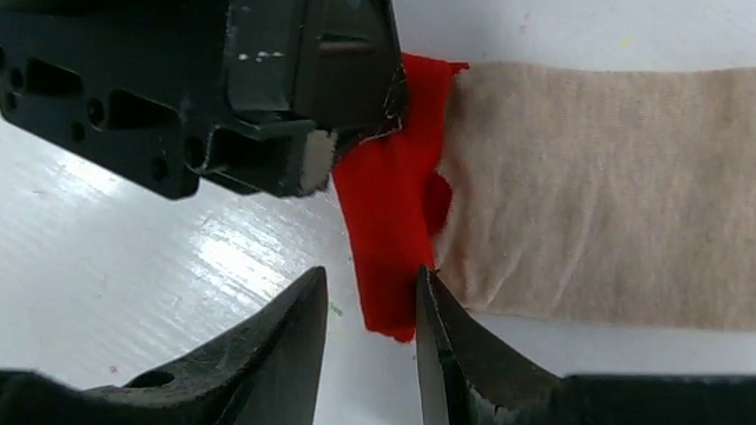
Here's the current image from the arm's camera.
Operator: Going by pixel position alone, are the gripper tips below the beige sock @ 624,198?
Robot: yes
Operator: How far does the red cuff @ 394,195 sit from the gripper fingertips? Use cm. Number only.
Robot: 2.9
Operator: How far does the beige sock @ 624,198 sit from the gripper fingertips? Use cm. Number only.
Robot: 8.7
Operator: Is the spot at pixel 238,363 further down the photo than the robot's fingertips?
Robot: yes
